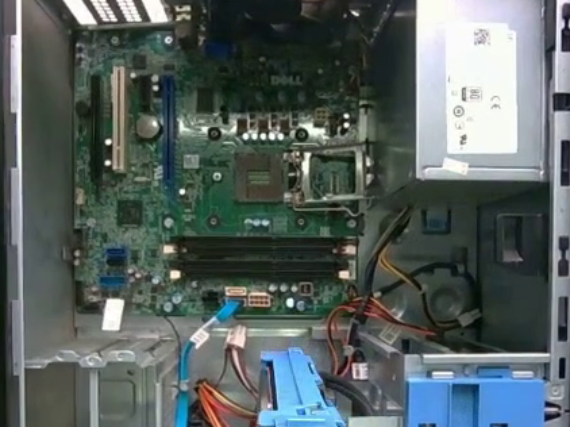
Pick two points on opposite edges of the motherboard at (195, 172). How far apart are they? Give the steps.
Real size ~ 24.8 cm
Edges: (76, 171), (369, 174)
Size in pixels = sqrt((369 - 76)**2 + (174 - 171)**2) = 293 px
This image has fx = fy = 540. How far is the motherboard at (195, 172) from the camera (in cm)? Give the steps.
Distance = focal length * real size / size in pixels = 540 * 24.8 / 293 = 45.7 cm
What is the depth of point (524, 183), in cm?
32.6
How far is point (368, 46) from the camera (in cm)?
44.5
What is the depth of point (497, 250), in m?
0.32
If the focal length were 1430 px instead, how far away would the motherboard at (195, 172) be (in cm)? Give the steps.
Distance = focal length * real size / size in pixels = 1430 * 24.8 / 293 = 121.0 cm
